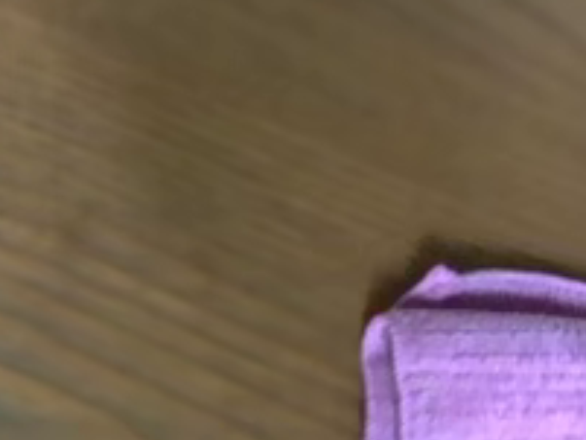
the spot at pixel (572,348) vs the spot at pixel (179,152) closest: spot at pixel (179,152)
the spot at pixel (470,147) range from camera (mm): 404
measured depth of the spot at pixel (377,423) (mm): 375
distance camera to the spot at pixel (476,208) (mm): 402
